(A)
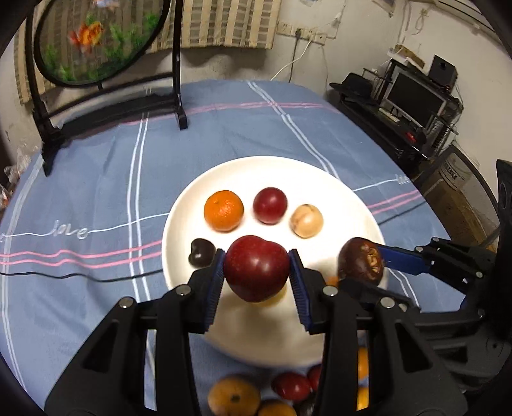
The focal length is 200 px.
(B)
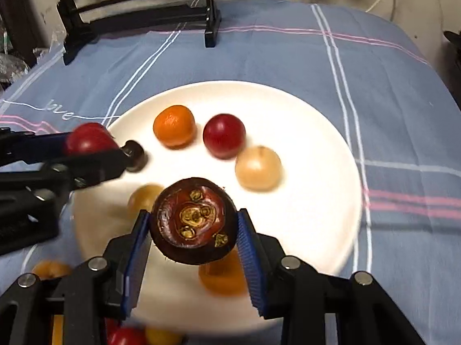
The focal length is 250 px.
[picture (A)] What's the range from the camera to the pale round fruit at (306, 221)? 8.6 in
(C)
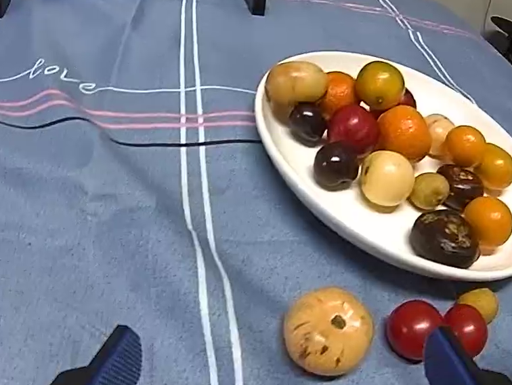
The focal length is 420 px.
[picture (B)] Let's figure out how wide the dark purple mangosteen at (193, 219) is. 1.5 in
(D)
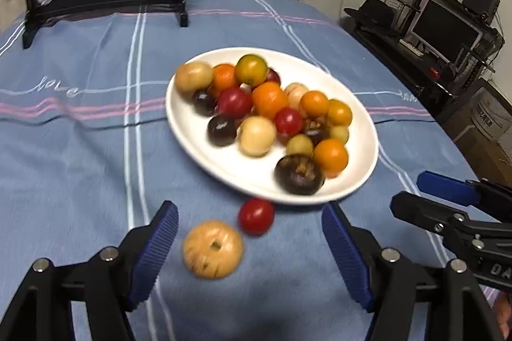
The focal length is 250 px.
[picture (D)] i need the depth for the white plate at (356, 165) 10.5 in
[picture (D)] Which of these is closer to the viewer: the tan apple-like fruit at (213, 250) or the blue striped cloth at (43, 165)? the tan apple-like fruit
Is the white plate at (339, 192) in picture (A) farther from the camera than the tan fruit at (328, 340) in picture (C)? yep
